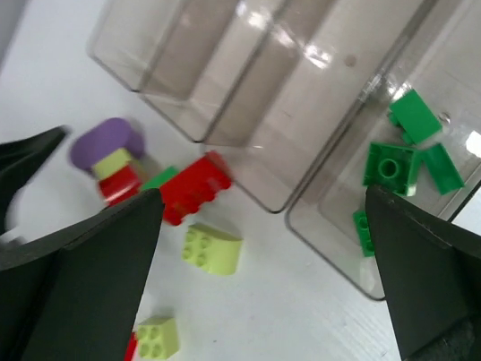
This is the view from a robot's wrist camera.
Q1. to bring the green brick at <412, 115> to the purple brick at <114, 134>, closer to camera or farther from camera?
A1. farther

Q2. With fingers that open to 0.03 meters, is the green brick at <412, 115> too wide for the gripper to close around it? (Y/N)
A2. N

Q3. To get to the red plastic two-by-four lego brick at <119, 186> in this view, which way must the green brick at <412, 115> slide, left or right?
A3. left

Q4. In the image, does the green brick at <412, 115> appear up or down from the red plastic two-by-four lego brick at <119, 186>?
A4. up

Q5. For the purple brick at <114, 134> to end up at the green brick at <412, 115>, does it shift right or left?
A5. right

